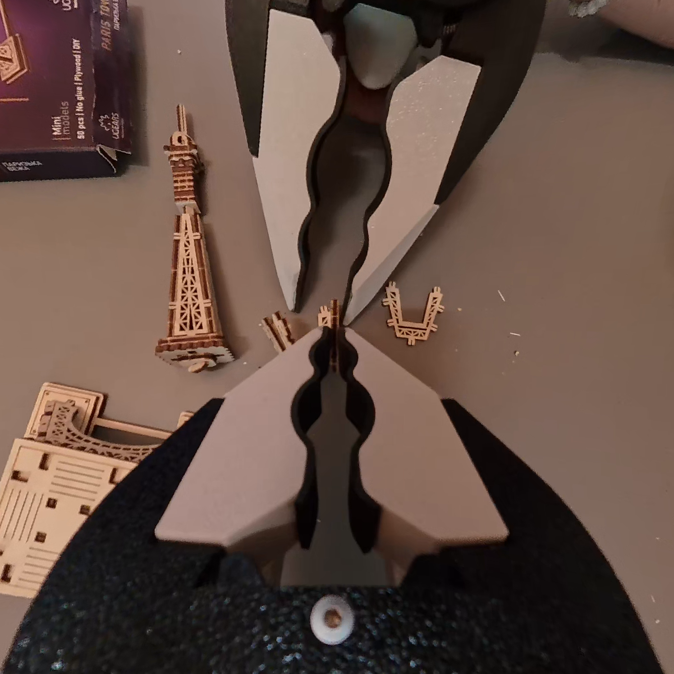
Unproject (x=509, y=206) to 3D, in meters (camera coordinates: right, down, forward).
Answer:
(0.094, -0.070, 0.206)

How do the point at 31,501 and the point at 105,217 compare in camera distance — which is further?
the point at 105,217

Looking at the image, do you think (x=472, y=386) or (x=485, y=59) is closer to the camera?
(x=485, y=59)

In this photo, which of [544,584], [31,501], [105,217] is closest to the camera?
[544,584]

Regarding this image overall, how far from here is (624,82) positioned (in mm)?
234

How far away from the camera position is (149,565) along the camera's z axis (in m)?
0.056

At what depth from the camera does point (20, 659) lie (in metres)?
0.045

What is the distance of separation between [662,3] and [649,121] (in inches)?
2.11

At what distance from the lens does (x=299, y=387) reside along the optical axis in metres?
0.099

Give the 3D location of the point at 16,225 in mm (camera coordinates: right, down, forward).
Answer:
(-146, -50, 171)

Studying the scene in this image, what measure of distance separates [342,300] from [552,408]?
12.0 cm

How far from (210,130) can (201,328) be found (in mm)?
110

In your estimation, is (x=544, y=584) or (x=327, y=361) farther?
(x=327, y=361)

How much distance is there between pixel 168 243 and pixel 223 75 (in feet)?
0.315

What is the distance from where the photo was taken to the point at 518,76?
12.2 centimetres

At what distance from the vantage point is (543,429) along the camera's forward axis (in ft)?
0.588

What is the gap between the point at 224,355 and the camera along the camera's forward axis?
15.6 centimetres

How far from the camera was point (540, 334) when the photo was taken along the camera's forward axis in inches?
7.52

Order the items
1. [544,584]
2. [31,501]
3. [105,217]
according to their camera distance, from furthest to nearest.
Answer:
[105,217]
[31,501]
[544,584]

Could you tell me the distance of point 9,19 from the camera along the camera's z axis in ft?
0.570

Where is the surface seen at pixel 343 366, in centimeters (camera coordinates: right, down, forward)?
(0.2, 1.1, 12.7)

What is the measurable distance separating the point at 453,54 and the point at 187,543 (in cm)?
15.0

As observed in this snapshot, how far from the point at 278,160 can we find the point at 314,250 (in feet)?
0.177
